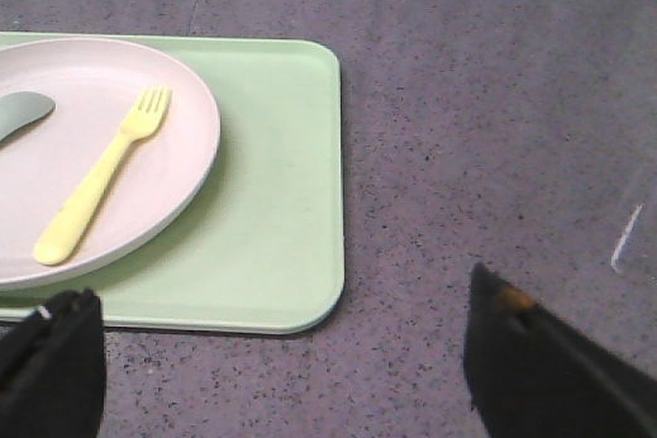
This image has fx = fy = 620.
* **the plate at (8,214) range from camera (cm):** 38.4
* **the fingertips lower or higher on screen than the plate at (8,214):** lower
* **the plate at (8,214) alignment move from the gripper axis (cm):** left by 16.4, down by 9.5
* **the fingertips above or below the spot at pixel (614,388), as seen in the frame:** above
